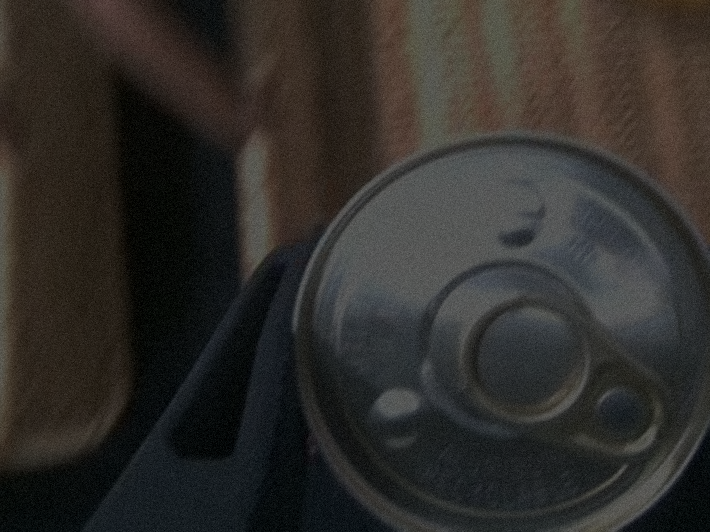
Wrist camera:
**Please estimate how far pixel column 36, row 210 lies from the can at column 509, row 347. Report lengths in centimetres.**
16.2 cm

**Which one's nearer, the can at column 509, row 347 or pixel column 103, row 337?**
the can at column 509, row 347

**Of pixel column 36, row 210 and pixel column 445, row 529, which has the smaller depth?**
pixel column 445, row 529

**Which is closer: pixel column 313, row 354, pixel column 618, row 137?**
pixel column 313, row 354

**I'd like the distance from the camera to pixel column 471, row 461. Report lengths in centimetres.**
9.9 cm

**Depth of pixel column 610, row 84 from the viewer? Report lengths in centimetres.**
23.3 cm

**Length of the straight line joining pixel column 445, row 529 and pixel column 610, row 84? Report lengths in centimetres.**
19.2 cm

